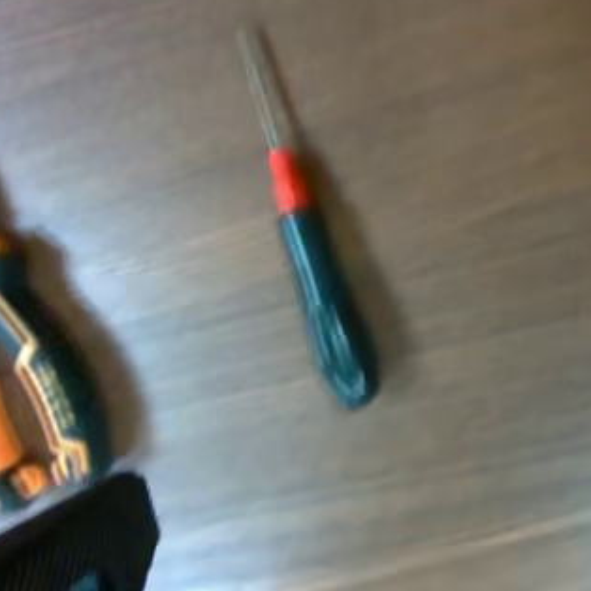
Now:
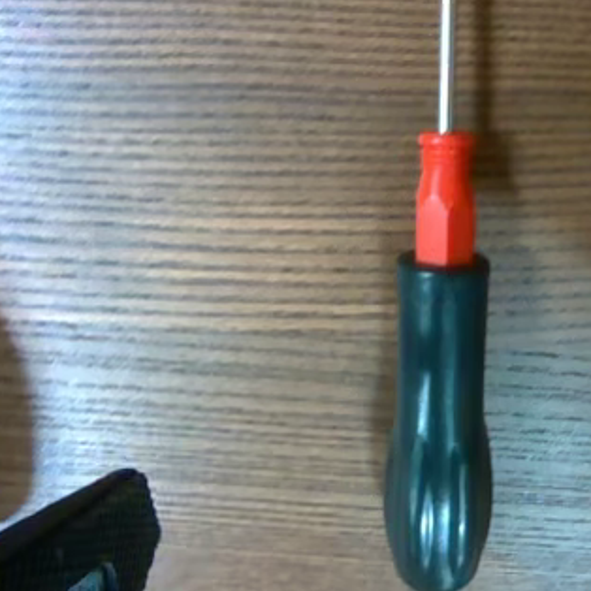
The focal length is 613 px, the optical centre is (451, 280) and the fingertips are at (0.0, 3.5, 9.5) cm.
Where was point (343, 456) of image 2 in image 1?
[294, 353]
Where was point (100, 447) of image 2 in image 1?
[170, 389]
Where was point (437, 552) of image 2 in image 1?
[339, 369]
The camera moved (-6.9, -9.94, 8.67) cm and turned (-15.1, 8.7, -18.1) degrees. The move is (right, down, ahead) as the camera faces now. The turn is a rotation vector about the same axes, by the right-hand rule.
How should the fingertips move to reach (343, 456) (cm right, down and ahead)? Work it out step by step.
Same point in image 1: (294, 353)
Lens distortion: small
Corrected for the turn = (294, 353) rotated by (15.1, -8.7, 18.1) degrees = (198, 121)
Disparity in y = 121 - 456 = -335 px
Pixels from centre = 121 - 280 = -159 px
Depth = (focal length × move down - pixels from centre × move ahead) / disparity = (613 × (-9.94) - (-159) × 8.67) / (-335) = (-6093.22 - (-1378.53)) / (-335) = -4714.69 / (-335) = 14.1 cm
Right of the camera = (x - centre x) × depth / focal length = (343 - 451) × 14.1 / 613 = -2.5 cm
Down from the camera = (y - centre y) × depth / focal length = (456 - 280) × 14.1 / 613 = 4.0 cm
From the fingertips = (right, down, depth) - fingertips = (-2.5, 4.0, 14.1) - (0.0, 3.5, 9.5) = (-2.5, 0.5, 4.6) cm
Is that point where the fingertips would close? no
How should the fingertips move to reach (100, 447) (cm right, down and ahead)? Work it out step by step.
Same point in image 1: (170, 389)
Lens distortion: small
Corrected for the turn = (170, 389) rotated by (15.1, -8.7, 18.1) degrees = (50, 114)
Disparity in y = 114 - 447 = -333 px
Pixels from centre = 114 - 280 = -166 px
Depth = (focal length × move down - pixels from centre × move ahead) / disparity = (613 × (-9.94) - (-166) × 8.67) / (-333) = (-6093.22 - (-1439.22)) / (-333) = -4654 / (-333) = 14.0 cm
Right of the camera = (x - centre x) × depth / focal length = (100 - 451) × 14.0 / 613 = -8.0 cm
Down from the camera = (y - centre y) × depth / focal length = (447 - 280) × 14.0 / 613 = 3.8 cm
From the fingertips = (right, down, depth) - fingertips = (-8.0, 3.8, 14.0) - (0.0, 3.5, 9.5) = (-8.0, 0.3, 4.5) cm
Is that point where the fingertips would close? no
